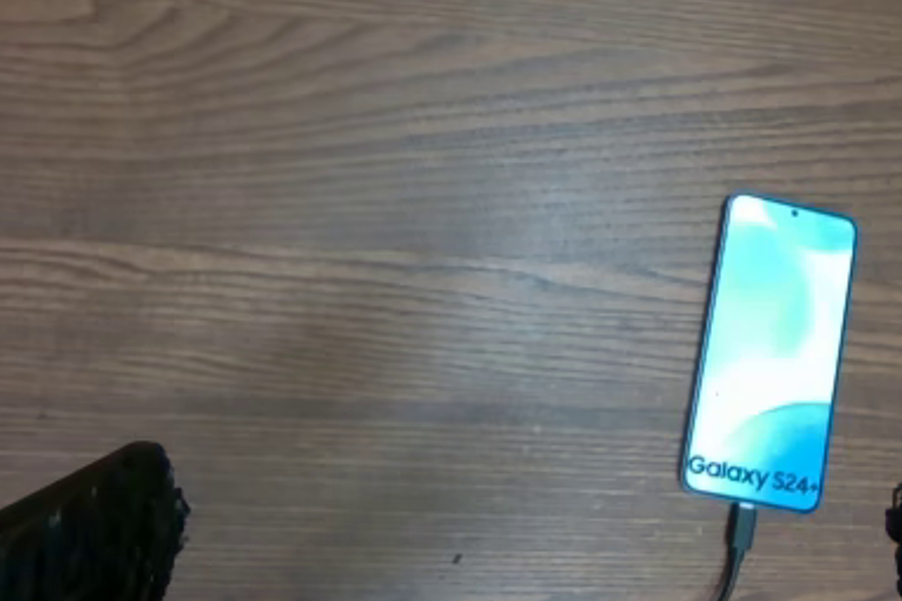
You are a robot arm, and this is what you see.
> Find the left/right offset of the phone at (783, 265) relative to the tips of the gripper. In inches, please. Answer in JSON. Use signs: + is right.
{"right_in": 4.8}
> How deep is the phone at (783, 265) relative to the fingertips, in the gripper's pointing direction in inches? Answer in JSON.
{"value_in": 11.3}
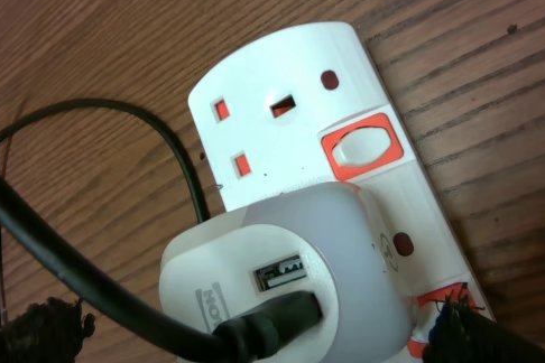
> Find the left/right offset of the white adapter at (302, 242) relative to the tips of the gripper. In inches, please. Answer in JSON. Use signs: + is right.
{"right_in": 0.4}
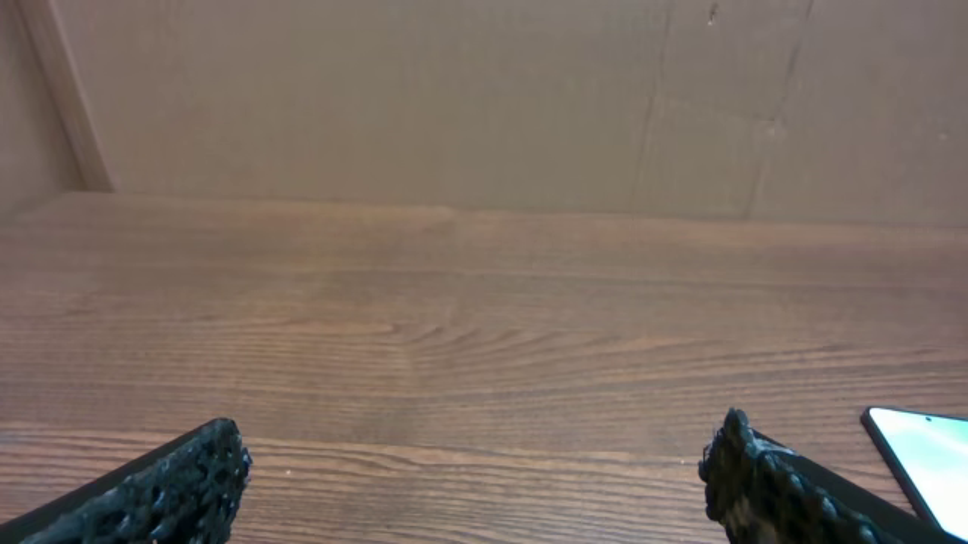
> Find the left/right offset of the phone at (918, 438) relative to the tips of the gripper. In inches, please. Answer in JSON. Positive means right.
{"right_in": 10.7}
